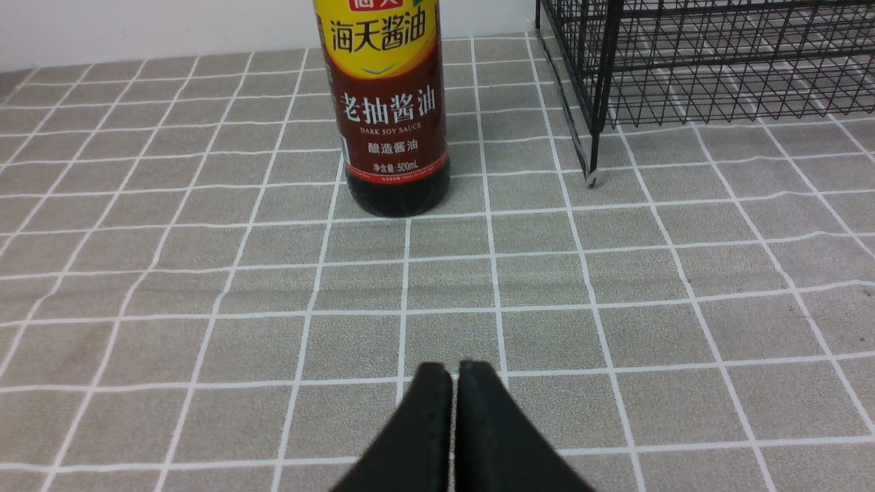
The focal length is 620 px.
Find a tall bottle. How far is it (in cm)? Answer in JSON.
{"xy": [378, 33], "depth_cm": 28.7}
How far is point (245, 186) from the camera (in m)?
0.404
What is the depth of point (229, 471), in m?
0.252
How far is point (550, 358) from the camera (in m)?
0.287
